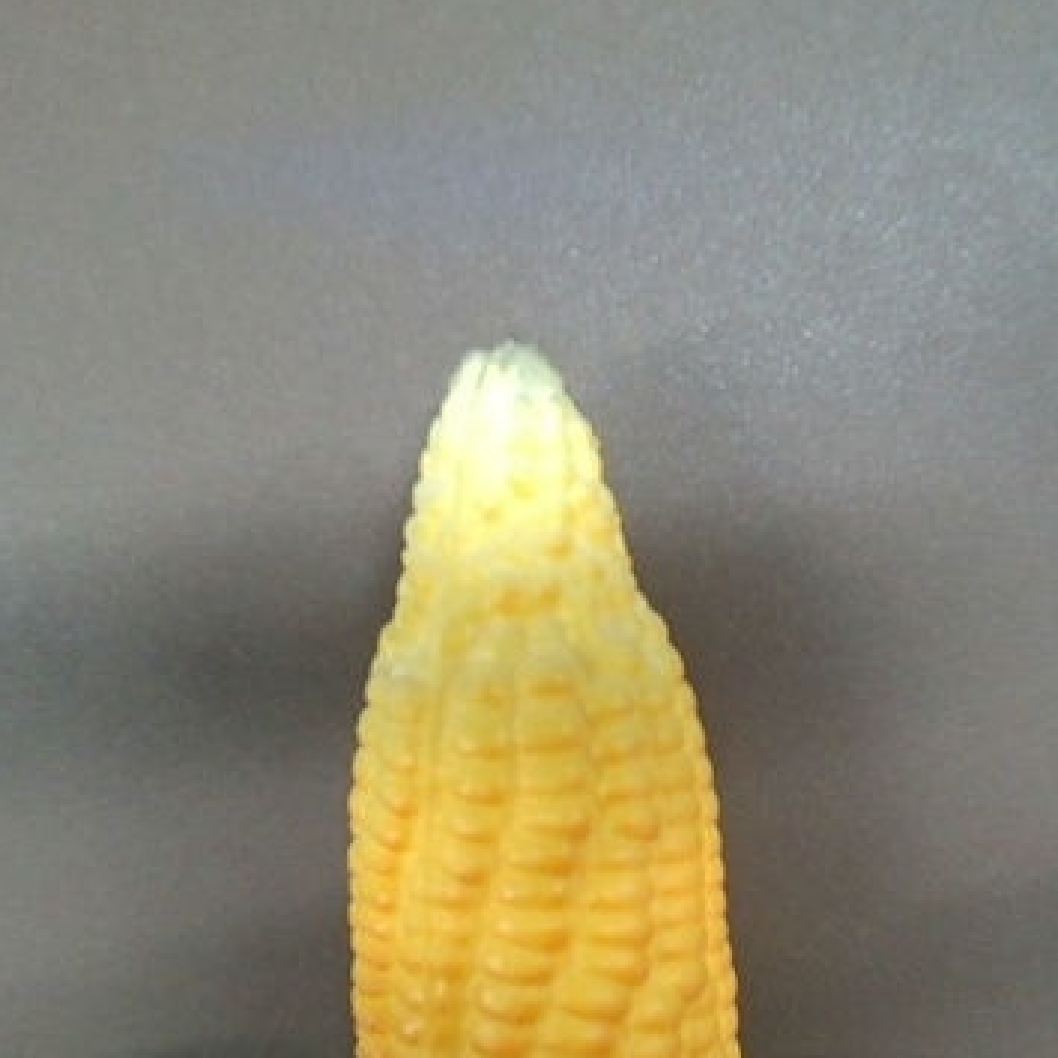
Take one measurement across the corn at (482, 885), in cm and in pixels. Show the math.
Actual span ≈ 4.0 cm
Edges: (352, 890), (723, 876)
Span in pixels = √((723 - 352)² + (890 - 876)²) = 371 px
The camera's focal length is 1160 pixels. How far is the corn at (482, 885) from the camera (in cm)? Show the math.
Depth = focal length · actual span / span in pixels = 1160 · 4.0 / 371 = 12.5 cm
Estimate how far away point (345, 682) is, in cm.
14.8
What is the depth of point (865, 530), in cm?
14.4
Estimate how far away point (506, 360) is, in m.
0.125
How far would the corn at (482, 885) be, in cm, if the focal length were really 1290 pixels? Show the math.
Depth = focal length · actual span / span in pixels = 1290 · 4.0 / 371 = 13.9 cm
